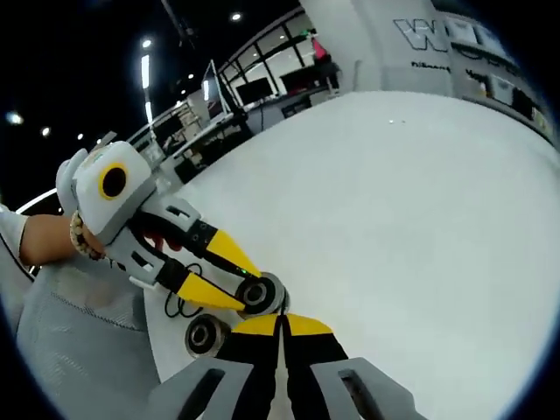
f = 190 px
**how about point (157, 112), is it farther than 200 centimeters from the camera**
yes

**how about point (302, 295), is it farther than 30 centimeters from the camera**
no

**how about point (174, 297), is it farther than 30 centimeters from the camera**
no

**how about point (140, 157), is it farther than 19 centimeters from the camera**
no

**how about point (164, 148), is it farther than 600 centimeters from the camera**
no

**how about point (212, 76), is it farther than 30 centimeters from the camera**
yes

